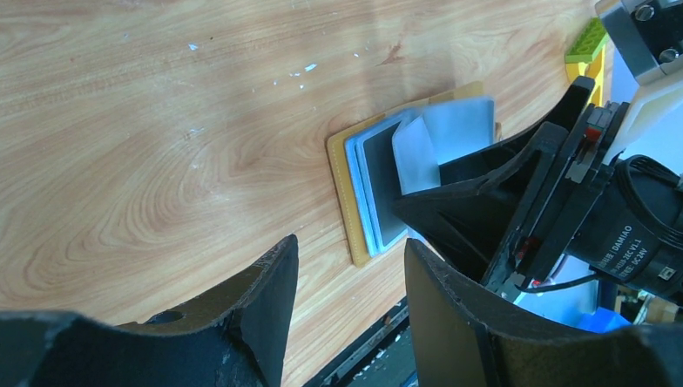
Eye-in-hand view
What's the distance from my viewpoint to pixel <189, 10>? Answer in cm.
18.2
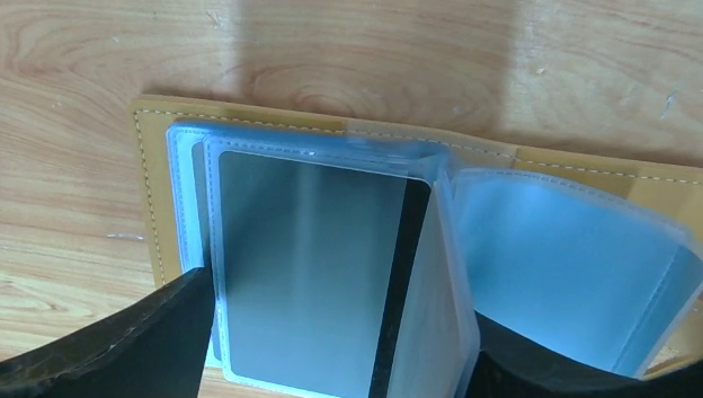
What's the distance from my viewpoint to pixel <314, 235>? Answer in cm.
13.2
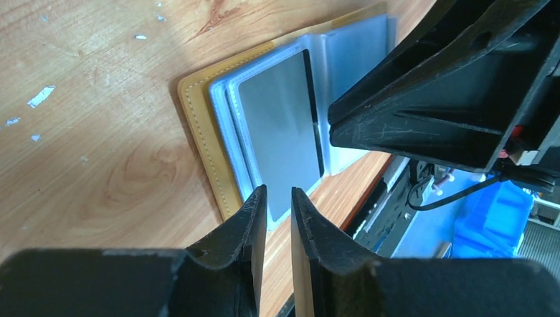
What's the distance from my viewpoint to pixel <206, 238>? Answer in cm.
8.7
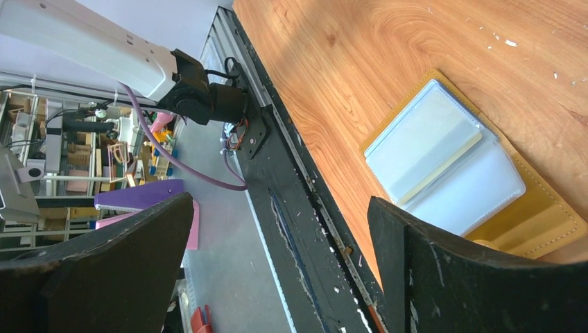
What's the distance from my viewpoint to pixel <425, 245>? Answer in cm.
8.4
